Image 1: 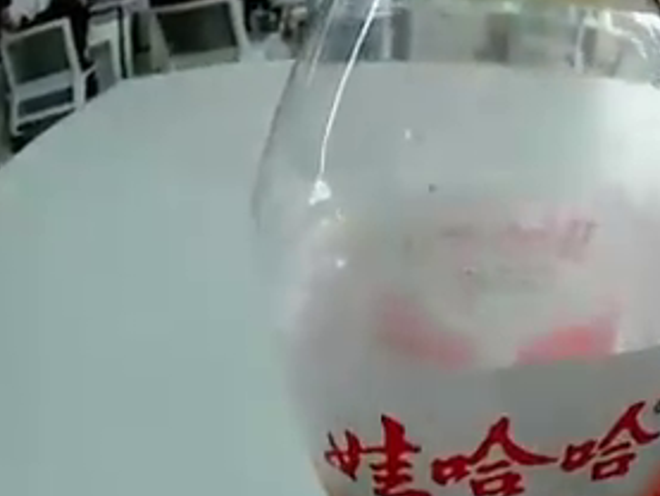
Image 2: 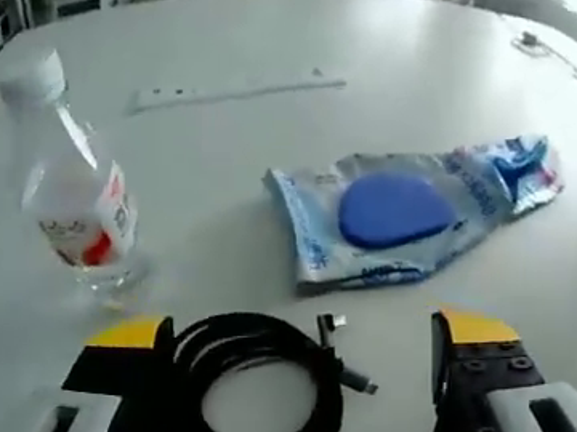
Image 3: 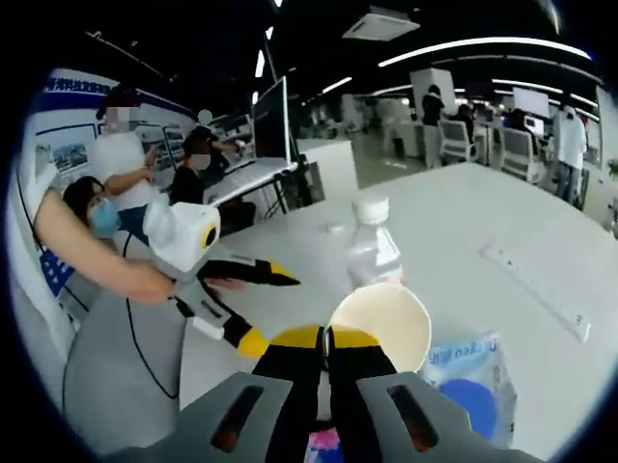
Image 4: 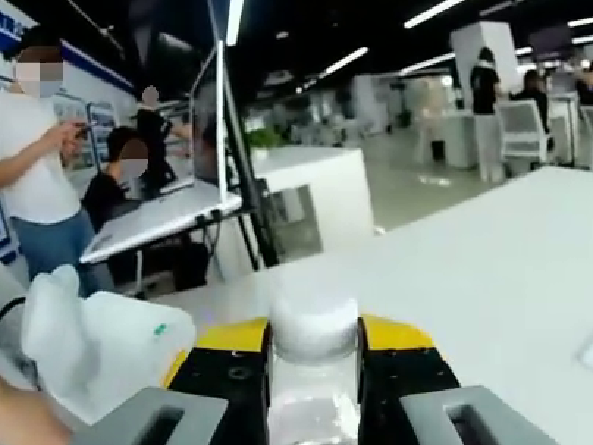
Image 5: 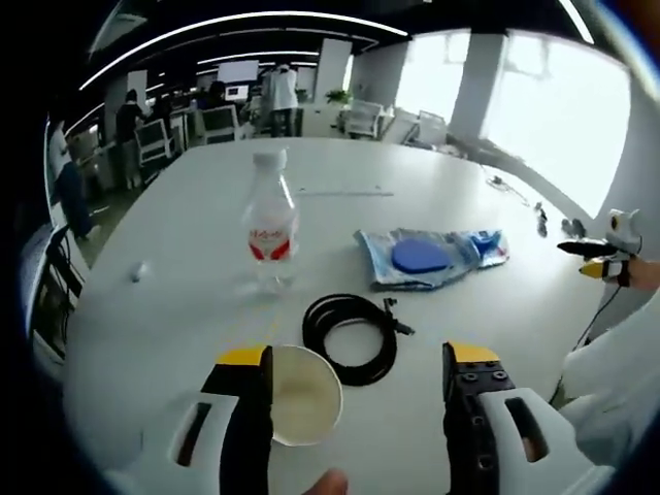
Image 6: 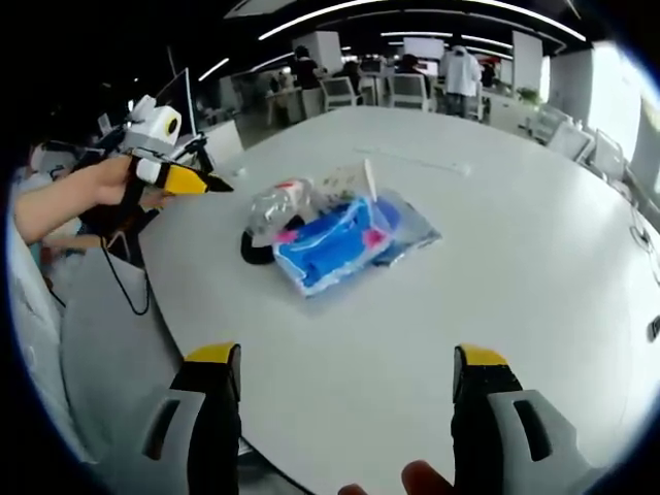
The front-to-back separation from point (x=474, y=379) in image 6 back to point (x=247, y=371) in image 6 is 13 cm.
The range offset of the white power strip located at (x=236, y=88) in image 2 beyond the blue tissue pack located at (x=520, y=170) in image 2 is 11 cm.
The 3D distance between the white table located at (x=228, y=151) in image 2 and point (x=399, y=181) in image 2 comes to 17 cm.
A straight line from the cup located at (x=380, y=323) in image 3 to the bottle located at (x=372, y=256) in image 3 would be 7 cm long.
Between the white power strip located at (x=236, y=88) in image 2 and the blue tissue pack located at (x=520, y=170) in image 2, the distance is 37 cm.
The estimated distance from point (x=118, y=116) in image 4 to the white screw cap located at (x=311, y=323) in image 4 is 480 cm.
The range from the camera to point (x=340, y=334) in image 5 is 24 cm.
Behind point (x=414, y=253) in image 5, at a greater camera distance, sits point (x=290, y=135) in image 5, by 215 cm.
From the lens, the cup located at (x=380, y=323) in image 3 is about 12 cm away.
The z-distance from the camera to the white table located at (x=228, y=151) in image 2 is 34 cm.
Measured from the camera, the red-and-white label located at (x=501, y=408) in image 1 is 5 cm away.
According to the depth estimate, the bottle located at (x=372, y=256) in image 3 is 18 cm from the camera.
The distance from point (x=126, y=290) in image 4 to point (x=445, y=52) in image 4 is 562 cm.
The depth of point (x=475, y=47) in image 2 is 66 cm.
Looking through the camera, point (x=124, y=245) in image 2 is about 18 cm away.
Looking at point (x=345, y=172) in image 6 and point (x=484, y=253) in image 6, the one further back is point (x=345, y=172) in image 6.
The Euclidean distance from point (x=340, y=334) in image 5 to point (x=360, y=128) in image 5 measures 332 cm.
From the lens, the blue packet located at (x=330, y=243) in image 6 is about 26 cm away.
